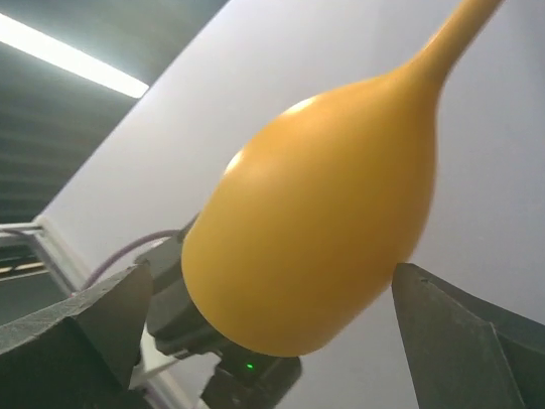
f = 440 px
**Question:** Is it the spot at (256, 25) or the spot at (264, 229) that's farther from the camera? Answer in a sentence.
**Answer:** As for the spot at (256, 25) and the spot at (264, 229), the farther away is the spot at (256, 25).

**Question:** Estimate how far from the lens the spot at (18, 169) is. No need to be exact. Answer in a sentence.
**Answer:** Relative to the camera, the spot at (18, 169) sits at a depth of 349 centimeters.

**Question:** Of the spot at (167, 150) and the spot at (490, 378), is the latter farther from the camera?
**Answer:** No.

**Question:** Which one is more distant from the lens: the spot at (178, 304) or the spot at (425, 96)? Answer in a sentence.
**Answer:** Between the spot at (178, 304) and the spot at (425, 96), the object deeper in the scene is the spot at (178, 304).

